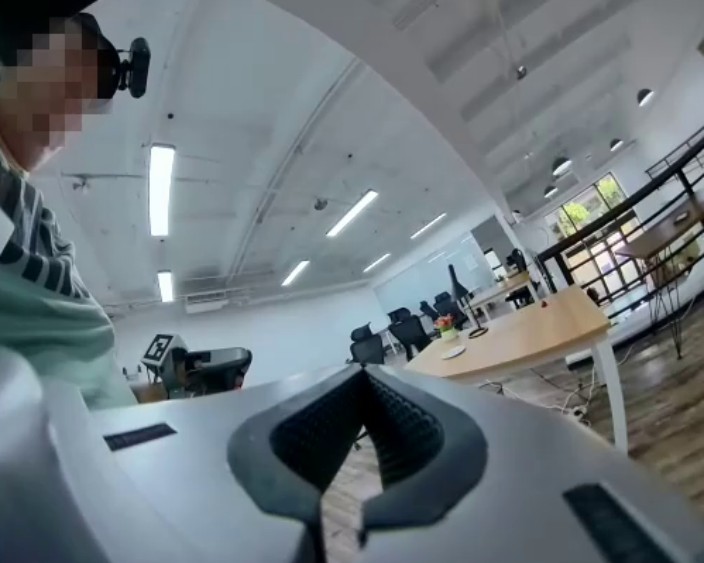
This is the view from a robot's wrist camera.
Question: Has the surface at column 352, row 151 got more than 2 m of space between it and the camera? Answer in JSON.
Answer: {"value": true}

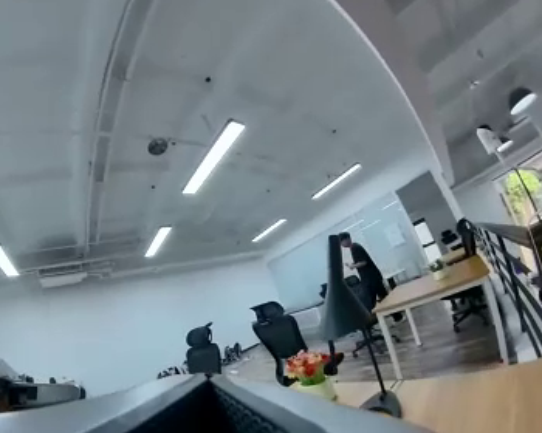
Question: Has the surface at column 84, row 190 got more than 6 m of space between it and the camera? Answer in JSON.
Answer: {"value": false}

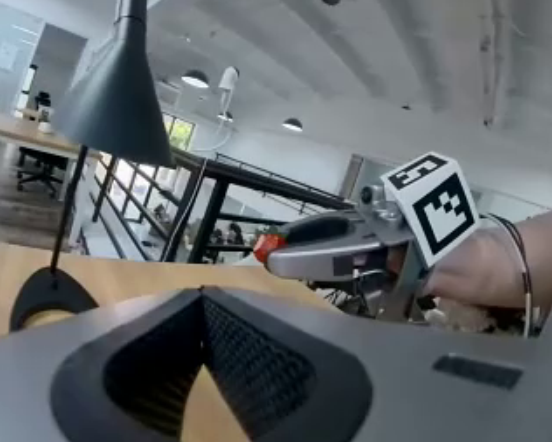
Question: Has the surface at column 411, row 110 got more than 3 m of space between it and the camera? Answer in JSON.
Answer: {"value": true}

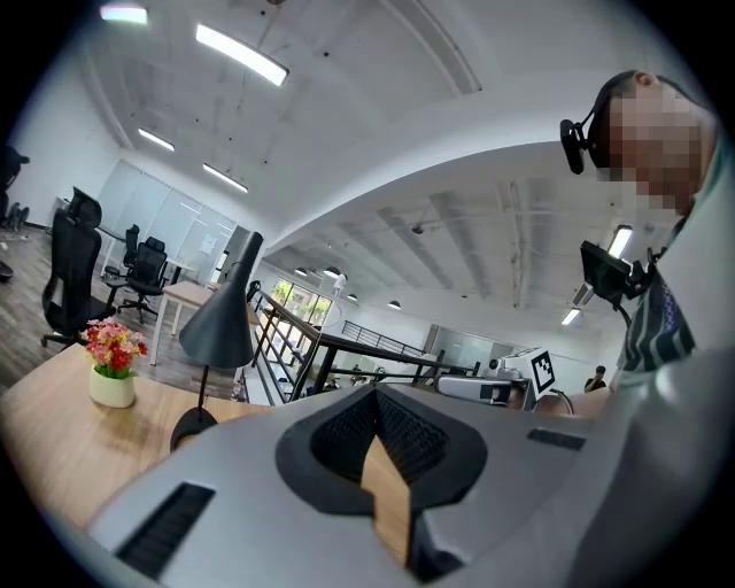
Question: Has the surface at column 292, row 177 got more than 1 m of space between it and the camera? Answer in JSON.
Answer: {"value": true}

